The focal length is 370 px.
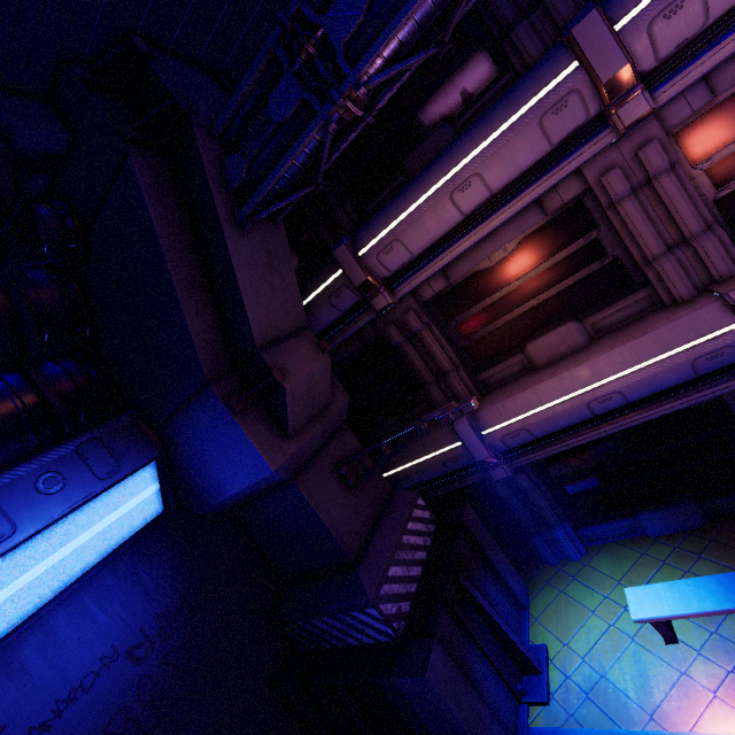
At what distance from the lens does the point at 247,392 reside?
6246 mm

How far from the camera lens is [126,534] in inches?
265

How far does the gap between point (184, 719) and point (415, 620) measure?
4216 mm

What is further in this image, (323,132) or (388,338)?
(388,338)

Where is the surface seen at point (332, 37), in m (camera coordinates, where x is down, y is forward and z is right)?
(-3.95, 4.39, -0.42)

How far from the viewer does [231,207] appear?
226 inches

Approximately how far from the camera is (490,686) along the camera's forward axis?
6.65m

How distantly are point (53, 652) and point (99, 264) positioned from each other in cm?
595

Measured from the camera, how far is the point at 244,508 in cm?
735

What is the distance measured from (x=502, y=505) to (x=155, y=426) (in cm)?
854

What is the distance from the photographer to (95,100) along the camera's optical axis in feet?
16.1

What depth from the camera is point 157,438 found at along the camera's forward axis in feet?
22.8

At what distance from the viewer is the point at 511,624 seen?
8070 millimetres

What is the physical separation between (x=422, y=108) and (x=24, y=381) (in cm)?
882

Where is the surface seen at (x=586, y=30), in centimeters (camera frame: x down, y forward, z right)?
(-476, 519, 309)

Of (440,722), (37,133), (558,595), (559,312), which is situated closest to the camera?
(37,133)

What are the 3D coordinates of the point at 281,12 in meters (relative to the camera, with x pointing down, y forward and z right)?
(-4.31, 4.46, -1.04)

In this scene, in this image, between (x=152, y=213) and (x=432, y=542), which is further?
(x=432, y=542)

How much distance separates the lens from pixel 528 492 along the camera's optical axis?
9.05 metres

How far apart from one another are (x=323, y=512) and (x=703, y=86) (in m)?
9.33

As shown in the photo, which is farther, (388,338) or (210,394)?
(388,338)

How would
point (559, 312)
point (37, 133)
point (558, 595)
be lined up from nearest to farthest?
1. point (37, 133)
2. point (559, 312)
3. point (558, 595)

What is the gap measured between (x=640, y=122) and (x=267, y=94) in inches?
215
